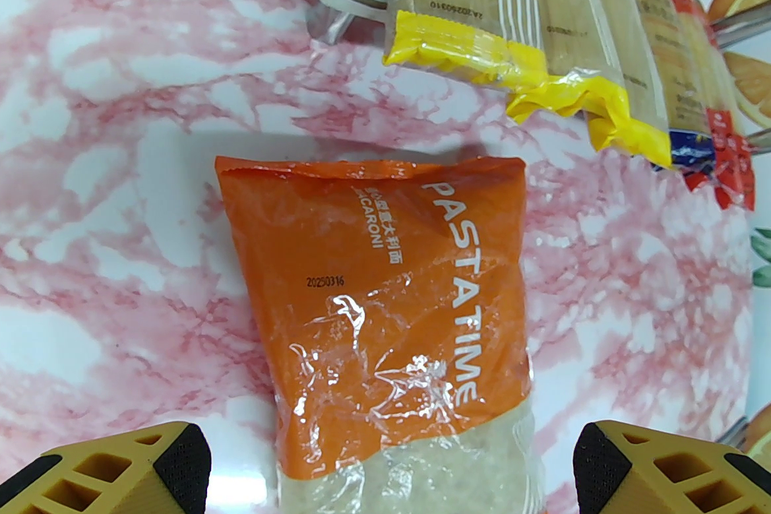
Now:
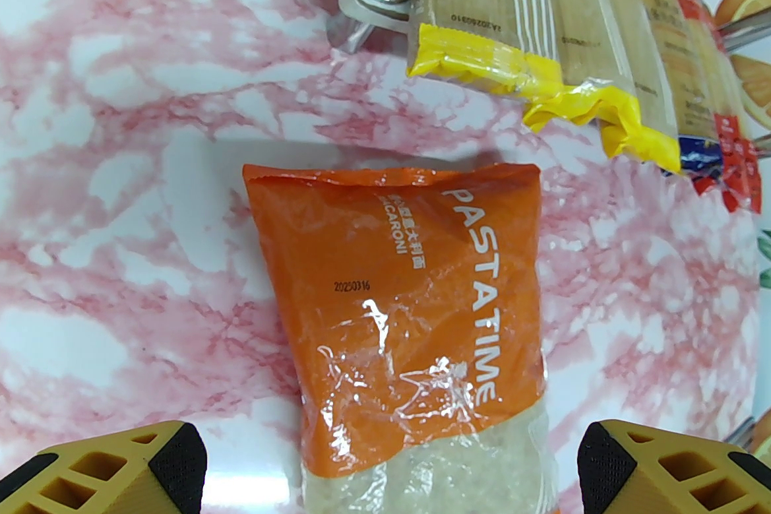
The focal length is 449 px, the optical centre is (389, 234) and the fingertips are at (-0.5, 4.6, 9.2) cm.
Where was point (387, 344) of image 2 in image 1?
[362, 342]
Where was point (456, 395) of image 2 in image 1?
[435, 395]
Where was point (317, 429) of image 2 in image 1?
[290, 430]
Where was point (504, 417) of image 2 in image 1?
[487, 419]
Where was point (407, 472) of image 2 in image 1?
[385, 474]
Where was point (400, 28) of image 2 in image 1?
[379, 16]
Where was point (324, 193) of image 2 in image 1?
[298, 186]
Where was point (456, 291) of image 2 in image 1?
[434, 287]
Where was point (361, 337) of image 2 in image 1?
[334, 334]
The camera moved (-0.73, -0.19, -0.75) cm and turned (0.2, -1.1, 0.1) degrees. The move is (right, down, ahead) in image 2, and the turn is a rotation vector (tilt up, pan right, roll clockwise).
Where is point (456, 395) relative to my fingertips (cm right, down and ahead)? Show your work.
Same point in image 1: (435, 395)
Lens distortion: too large to triangulate
Estimated depth ≈ 21.9 cm
Right of the camera ≈ 3.5 cm
Down from the camera ≈ 8.3 cm
Offset = (right, down, depth) − fingertips = (3.5, 8.3, 21.9) − (-0.5, 4.6, 9.2) = (4.0, 3.7, 12.7) cm
Between the fingers? no
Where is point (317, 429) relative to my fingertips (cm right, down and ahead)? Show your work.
Same point in image 1: (290, 430)
Lens distortion: too large to triangulate
Estimated depth ≈ 18.6 cm
Right of the camera ≈ -3.3 cm
Down from the camera ≈ 8.8 cm
Offset = (right, down, depth) − fingertips = (-3.3, 8.8, 18.6) − (-0.5, 4.6, 9.2) = (-2.8, 4.2, 9.4) cm
Between the fingers? no
